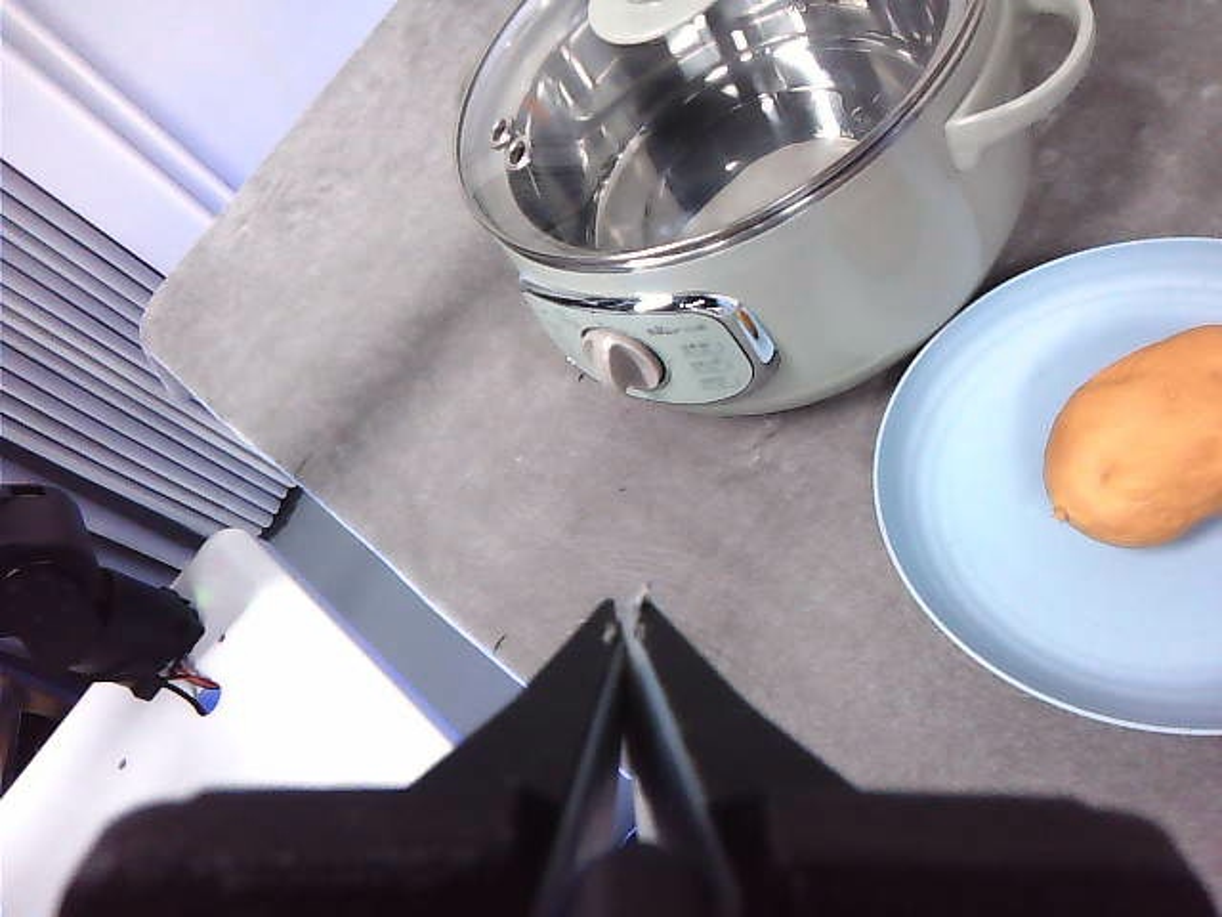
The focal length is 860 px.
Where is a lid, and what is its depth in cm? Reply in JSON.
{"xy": [707, 115], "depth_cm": 47.0}
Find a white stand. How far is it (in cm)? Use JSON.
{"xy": [289, 688], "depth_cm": 48.9}
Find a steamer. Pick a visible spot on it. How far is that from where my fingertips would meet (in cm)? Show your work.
Where the fingertips would meet: at (625, 622), depth ≈ 13.4 cm
Steamer: at (896, 213), depth ≈ 32.4 cm
Forward = object depth - fingertip depth = 32.4 - 13.4 = 19.0 cm
Right of the fingertips ≈ 10.1 cm
Down from the fingertips ≈ -11.7 cm
Total distance = √(forward² + right² + down²) = √(19.0² + 10.1² + (-11.7)²) = 24.5 cm
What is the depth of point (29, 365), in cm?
132.1
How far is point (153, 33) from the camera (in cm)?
120.0
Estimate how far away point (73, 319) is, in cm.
133.2
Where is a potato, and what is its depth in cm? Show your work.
Position in the image: (1142, 463)
Edges: (1133, 352), (1133, 547)
Size in pixels = 547 - 352 = 195 px
Actual size ≈ 6.9 cm
Distance from the camera = focal length · actual size / size in pixels = 860 · 6.9 / 195 = 30.4 cm
